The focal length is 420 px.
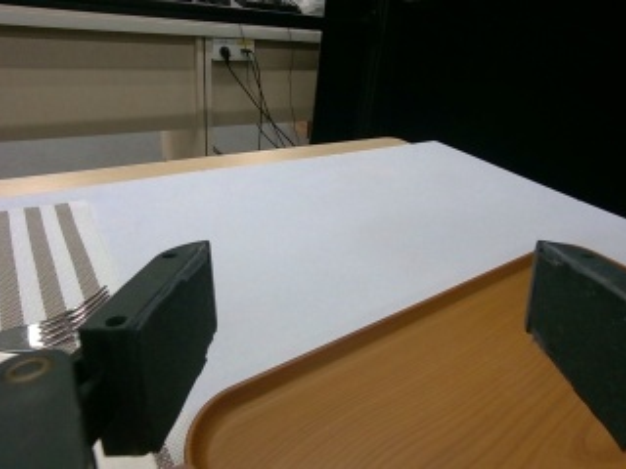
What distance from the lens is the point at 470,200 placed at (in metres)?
0.510

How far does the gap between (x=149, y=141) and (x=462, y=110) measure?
42.37 inches

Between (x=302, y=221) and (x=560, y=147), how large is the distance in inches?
31.85

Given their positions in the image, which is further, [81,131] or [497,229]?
[81,131]

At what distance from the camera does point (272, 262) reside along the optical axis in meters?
0.345

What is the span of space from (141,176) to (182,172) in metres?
0.054

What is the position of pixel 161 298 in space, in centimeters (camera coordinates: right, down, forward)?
(-2.6, 1.1, 7.4)

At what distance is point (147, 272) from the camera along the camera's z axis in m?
0.083

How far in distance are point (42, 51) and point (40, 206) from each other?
111.9 cm

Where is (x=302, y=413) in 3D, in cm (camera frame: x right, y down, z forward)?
(-0.5, 9.2, 21.7)

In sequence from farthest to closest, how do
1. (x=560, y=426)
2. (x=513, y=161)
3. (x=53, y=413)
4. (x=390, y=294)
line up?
(x=513, y=161)
(x=390, y=294)
(x=560, y=426)
(x=53, y=413)

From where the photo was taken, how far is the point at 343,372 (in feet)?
0.801

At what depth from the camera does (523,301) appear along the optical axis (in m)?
0.323

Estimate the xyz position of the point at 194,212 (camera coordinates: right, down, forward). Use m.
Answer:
(-0.112, -0.021, 0.409)

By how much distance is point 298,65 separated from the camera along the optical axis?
181.7cm

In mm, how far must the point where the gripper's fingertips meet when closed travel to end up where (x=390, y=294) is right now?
218

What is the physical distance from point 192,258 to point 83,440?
1.69 inches

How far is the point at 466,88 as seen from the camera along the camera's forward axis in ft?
3.748

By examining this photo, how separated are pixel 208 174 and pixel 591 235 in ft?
1.426

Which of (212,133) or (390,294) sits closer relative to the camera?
(390,294)

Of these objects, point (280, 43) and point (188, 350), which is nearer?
point (188, 350)

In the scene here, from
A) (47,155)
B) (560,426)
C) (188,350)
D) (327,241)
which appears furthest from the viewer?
(47,155)

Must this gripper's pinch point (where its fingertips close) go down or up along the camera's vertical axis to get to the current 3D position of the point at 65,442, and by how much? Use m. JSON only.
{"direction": "down", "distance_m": 0.018}

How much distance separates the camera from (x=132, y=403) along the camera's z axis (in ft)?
0.224

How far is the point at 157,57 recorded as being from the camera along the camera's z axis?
1.449 m

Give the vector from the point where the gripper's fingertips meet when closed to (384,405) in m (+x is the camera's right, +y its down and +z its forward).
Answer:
(0.022, 0.085, 0.113)

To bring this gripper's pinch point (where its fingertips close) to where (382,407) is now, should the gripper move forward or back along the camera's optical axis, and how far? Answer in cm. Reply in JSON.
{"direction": "forward", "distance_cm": 11.3}
